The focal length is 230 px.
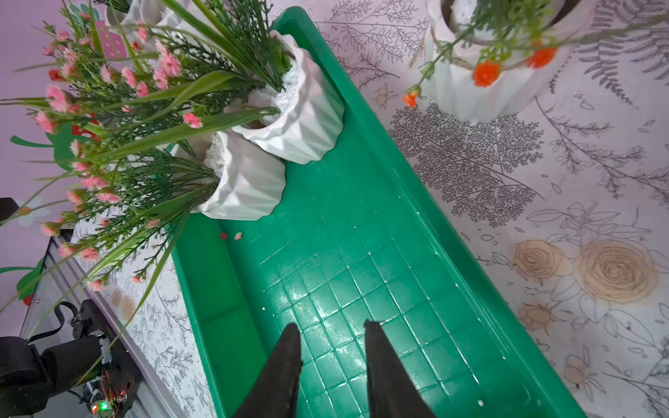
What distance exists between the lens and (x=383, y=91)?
237mm

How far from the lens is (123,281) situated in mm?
395

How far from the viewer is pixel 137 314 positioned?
14.62 inches

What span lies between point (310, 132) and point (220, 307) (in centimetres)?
19.2

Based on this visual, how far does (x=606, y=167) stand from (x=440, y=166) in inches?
4.16

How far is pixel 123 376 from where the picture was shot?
1.156 ft

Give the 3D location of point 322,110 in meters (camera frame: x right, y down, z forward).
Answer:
(-0.007, -0.077, 0.205)

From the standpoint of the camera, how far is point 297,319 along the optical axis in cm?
25.1

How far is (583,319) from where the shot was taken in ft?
0.531

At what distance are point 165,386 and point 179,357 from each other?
48 millimetres

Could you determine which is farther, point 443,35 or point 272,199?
point 272,199

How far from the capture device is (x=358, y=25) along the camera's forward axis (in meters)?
0.255

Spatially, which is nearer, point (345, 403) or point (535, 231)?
point (535, 231)

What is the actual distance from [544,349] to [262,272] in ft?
0.846

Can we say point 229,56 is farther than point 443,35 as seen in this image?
Yes

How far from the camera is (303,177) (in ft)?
0.868

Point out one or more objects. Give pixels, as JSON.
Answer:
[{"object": "orange-flowered pot", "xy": [471, 87]}]

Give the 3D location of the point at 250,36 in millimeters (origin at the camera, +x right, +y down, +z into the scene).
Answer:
(-59, -116, 172)
